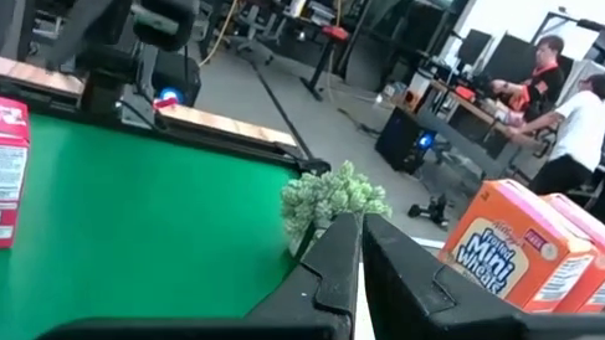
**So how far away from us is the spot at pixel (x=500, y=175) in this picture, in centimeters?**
334.0 cm.

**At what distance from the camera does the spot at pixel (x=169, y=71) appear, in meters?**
2.113 m.

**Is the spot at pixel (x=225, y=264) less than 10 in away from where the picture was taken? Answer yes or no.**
No.

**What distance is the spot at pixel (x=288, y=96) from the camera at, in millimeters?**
4499 mm.

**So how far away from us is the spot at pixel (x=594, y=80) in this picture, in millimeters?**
3101 mm.

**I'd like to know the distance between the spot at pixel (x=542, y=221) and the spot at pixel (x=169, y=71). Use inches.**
83.2 in.

